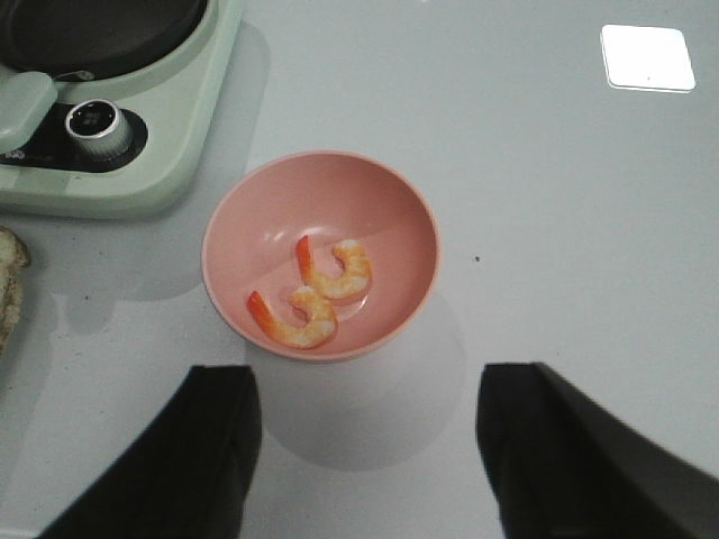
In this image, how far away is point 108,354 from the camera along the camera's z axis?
1.119ft

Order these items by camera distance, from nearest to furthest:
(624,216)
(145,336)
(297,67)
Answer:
(145,336) → (624,216) → (297,67)

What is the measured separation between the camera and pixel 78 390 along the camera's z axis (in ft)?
1.084

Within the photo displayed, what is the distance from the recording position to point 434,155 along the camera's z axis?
16.30 inches

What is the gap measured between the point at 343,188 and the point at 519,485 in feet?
0.920

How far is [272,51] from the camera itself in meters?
0.467

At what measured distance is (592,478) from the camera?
0.261 feet

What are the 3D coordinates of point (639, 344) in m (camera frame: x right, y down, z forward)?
(0.171, 0.054, 0.344)

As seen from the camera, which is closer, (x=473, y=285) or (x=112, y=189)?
(x=112, y=189)

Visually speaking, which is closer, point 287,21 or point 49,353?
point 49,353

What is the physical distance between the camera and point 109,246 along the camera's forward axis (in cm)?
37.7

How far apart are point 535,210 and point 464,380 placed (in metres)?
0.136

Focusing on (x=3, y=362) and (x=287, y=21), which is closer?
(x=3, y=362)

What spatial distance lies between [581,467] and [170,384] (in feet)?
0.965

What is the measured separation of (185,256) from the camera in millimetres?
374

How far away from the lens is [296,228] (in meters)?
0.361

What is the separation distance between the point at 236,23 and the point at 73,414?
29.0cm

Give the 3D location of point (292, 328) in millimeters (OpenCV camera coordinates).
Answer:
(-43, 43, 332)

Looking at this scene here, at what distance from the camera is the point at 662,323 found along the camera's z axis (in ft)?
1.152

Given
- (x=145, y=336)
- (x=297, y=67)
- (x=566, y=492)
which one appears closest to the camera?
(x=566, y=492)

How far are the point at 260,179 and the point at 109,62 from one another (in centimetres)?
13.2

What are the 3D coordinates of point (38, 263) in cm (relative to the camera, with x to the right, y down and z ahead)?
(-21.7, 0.4, 37.1)

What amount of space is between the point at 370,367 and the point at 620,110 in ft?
0.943
